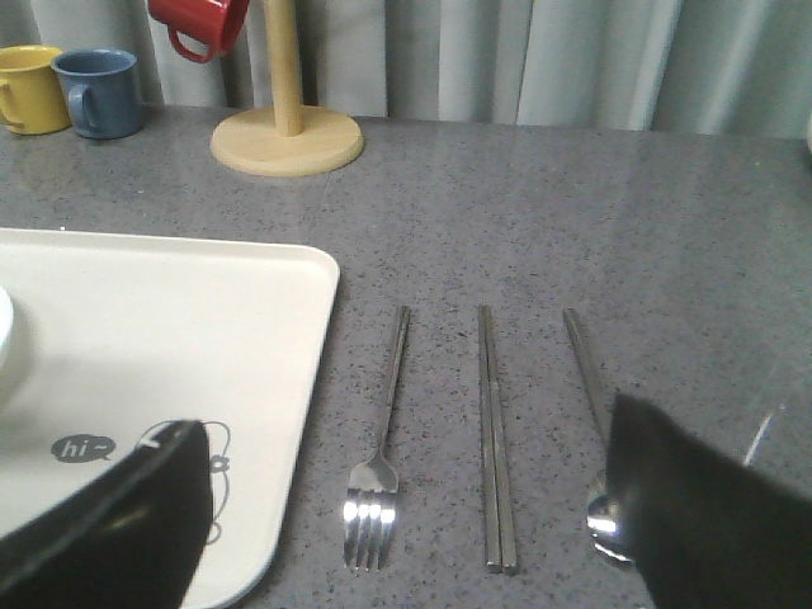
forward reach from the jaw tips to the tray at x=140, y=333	26.2 centimetres
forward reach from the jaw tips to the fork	16.2 centimetres
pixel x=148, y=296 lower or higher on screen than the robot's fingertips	higher
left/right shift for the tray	17.0 centimetres to the left
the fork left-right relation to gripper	left
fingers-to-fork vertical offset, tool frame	12.8 centimetres down
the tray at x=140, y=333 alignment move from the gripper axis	17.0 centimetres to the left, 9.4 centimetres down
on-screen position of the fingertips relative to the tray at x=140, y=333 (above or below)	below
